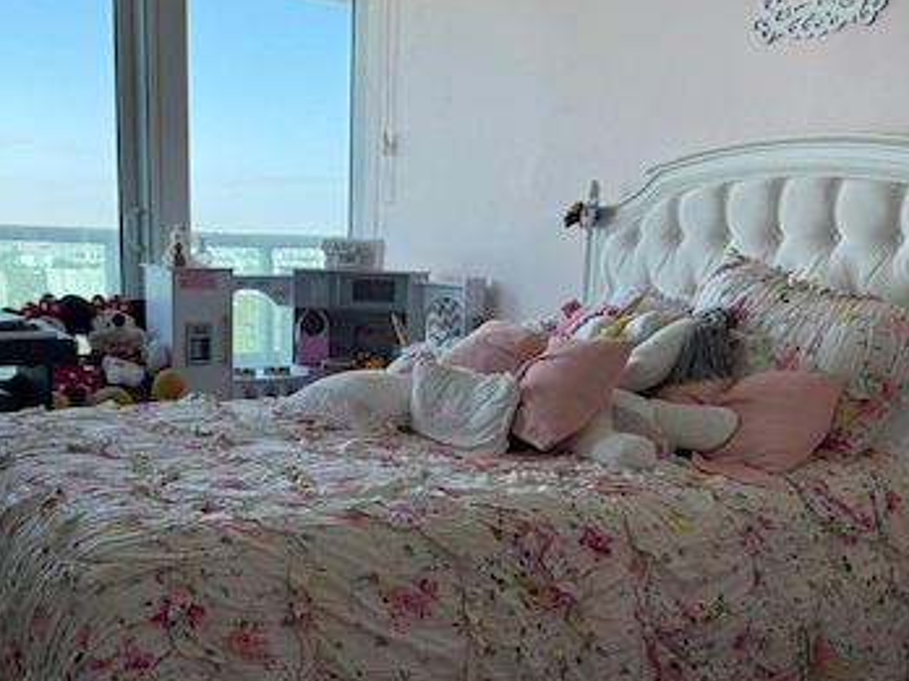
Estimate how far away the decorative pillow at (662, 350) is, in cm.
253.1
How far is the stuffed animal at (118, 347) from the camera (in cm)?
390.8
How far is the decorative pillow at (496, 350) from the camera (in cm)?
269.9
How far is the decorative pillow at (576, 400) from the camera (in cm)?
234.4
